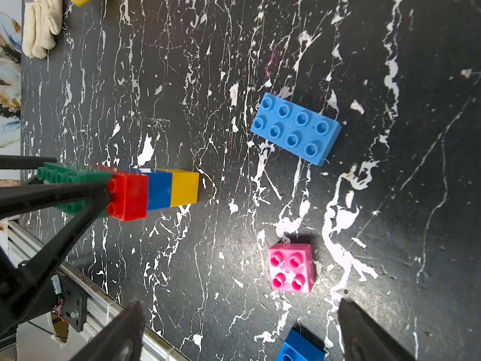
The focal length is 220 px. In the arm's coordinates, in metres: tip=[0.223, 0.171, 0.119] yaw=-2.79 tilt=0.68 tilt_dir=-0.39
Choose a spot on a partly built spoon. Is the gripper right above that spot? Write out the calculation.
Partly built spoon: at (154, 190)
Spot straight below the gripper: (304, 253)
Gap right in the picture ≈ -0.118 m
Gap up in the picture ≈ 0.043 m
Picture right, in the arm's axes = (cos(yaw), sin(yaw)) = (cos(-2.79), sin(-2.79)) = (-0.939, -0.344)
Picture up, in the arm's axes = (-sin(yaw), cos(yaw)) = (0.344, -0.939)
Move = gap right · picture right + gap up · picture up = -0.118 · (-0.939, -0.344) + 0.043 · (0.344, -0.939) = (0.126, 0.000) m
New position = tip + move = (0.223, 0.171) + (0.126, 0.000) = (0.349, 0.171) m
Length of the move = √(0.126² + 0.000²) = 0.126 m
Lined up (within 0.02 m)? 0.126 ≥ 0.02, so no
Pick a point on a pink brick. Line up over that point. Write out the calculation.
Pink brick: at (290, 268)
Spot straight below the gripper: (304, 253)
Gap right in the picture ≈ -0.011 m
Gap up in the picture ≈ -0.012 m
Picture right, in the arm's axes = (cos(yaw), sin(yaw)) = (cos(-2.79), sin(-2.79)) = (-0.939, -0.344)
Picture up, in the arm's axes = (-sin(yaw), cos(yaw)) = (0.344, -0.939)
Move = gap right · picture right + gap up · picture up = -0.011 · (-0.939, -0.344) + (-0.012) · (0.344, -0.939) = (0.006, 0.015) m
New position = tip + move = (0.223, 0.171) + (0.006, 0.015) = (0.229, 0.186) m
Length of the move = √(0.006² + 0.015²) = 0.016 m
Lined up before moving (within 0.02 m)? 0.016 < 0.02, so yes
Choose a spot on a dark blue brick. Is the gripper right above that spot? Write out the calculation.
Dark blue brick: at (298, 359)
Spot straight below the gripper: (304, 253)
Gap right in the picture ≈ -0.004 m
Gap up in the picture ≈ -0.080 m
Picture right, in the arm's axes = (cos(yaw), sin(yaw)) = (cos(-2.79), sin(-2.79)) = (-0.939, -0.344)
Picture up, in the arm's axes = (-sin(yaw), cos(yaw)) = (0.344, -0.939)
Move = gap right · picture right + gap up · picture up = -0.004 · (-0.939, -0.344) + (-0.080) · (0.344, -0.939) = (-0.024, 0.076) m
New position = tip + move = (0.223, 0.171) + (-0.024, 0.076) = (0.199, 0.247) m
Length of the move = √((-0.024)² + 0.076²) = 0.080 m
Lined up (within 0.02 m)? 0.080 ≥ 0.02, so no
